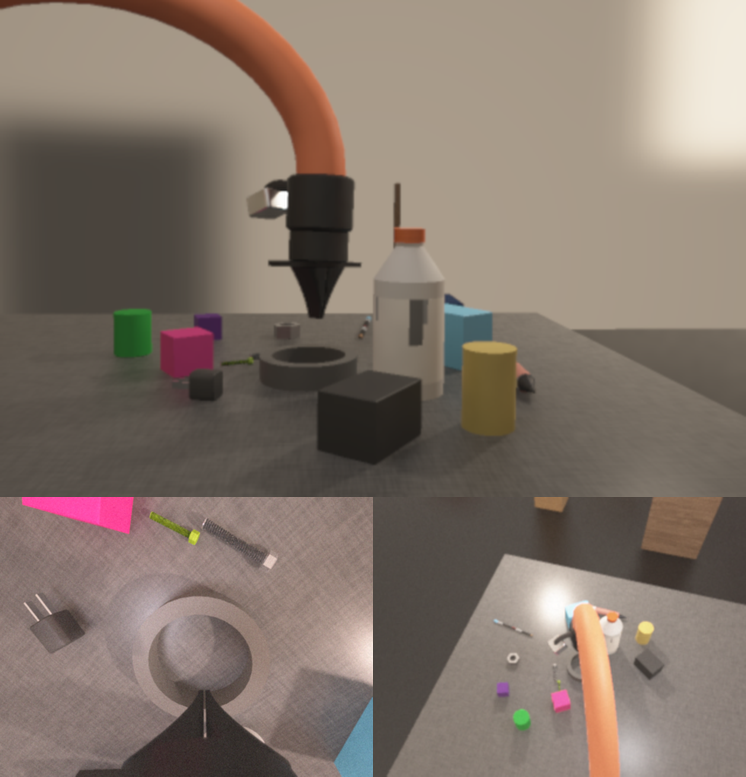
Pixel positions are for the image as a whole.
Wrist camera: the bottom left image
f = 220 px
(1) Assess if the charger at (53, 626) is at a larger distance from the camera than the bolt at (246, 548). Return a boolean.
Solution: true
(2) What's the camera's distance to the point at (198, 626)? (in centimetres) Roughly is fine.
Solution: roughly 17 cm
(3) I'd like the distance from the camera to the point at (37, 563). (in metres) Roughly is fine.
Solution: roughly 0.18 m
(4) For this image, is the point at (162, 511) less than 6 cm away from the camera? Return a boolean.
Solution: false
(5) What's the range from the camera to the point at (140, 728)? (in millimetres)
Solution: roughly 215 mm
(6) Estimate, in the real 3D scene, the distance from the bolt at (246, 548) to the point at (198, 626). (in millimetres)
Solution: roughly 67 mm
